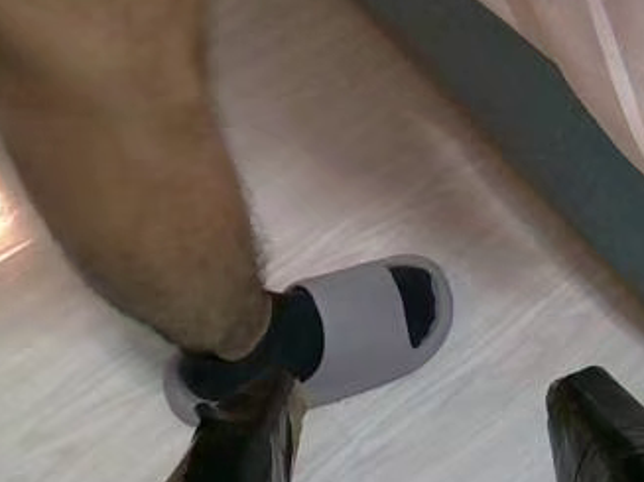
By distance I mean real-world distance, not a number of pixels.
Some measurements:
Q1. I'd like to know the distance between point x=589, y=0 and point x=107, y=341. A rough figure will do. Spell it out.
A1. Forty-seven centimetres

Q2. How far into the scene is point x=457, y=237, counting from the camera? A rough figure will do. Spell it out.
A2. Seventy-four centimetres

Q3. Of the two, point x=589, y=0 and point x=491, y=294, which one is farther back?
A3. Point x=491, y=294

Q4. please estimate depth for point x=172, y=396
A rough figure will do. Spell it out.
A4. Sixty-seven centimetres

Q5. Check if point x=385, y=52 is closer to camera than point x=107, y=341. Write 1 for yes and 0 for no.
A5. 0

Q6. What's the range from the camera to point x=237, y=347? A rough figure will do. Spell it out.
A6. Sixty-one centimetres

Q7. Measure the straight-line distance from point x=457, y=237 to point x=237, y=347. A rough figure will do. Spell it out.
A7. Twenty-five centimetres

